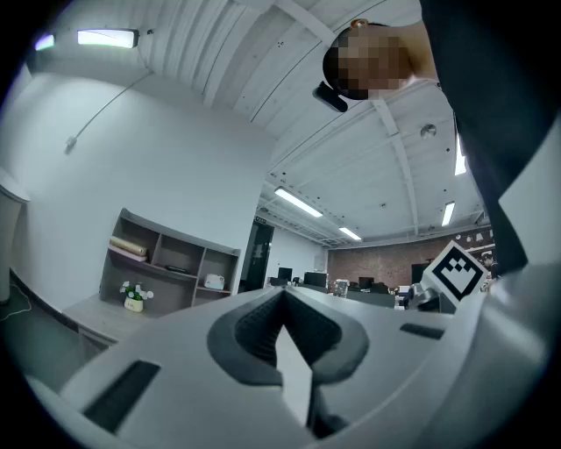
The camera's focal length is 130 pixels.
Hey, which is nearer the camera, the point at (307, 173) or the point at (252, 249)?
(A) the point at (252, 249)
(B) the point at (307, 173)
=> B
distance the point at (284, 173) and the point at (188, 207)
(A) 5.5 feet
(B) 3.4 feet
=> A
Next: depth of the point at (280, 217) minus depth of the point at (188, 207).
(A) 20.8 feet
(B) 14.0 feet
(C) 9.5 feet
=> C
Can you estimate how far the point at (307, 173) is from the point at (252, 249)?
(A) 3.1 feet
(B) 9.4 feet
(C) 5.4 feet
(D) 16.3 feet
=> B
Which one is closer to the lens, the point at (373, 197) or the point at (294, 105), in this image?
(A) the point at (294, 105)
(B) the point at (373, 197)
=> A
The point at (284, 173) is how far from the camera?
(A) 3.7 feet
(B) 7.1 feet
(C) 13.4 feet
=> B
